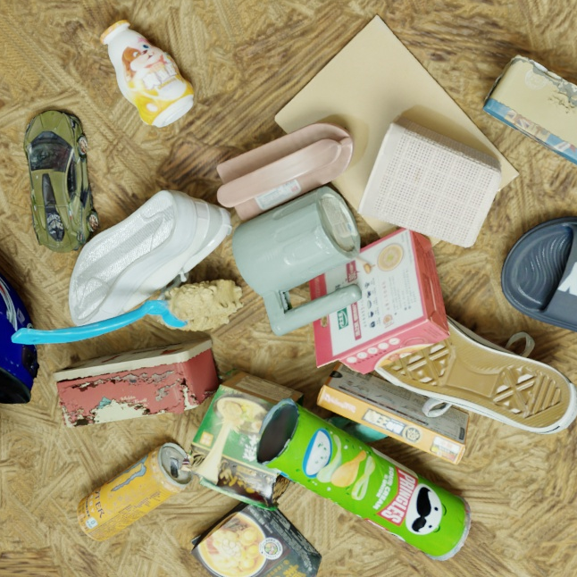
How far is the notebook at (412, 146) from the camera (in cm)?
81.8
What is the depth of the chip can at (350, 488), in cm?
83.3
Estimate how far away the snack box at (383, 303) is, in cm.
80.6
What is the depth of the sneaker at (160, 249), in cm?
88.9
